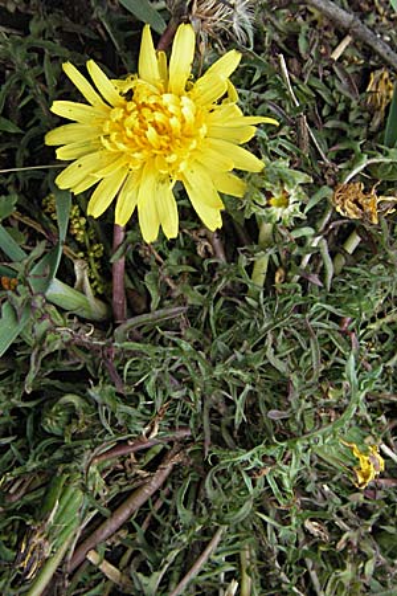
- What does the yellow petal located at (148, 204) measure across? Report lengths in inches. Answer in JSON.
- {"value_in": 0.1}
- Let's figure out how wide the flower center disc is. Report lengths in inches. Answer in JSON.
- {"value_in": 0.7}
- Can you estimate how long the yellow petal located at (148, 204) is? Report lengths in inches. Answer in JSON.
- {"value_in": 0.5}
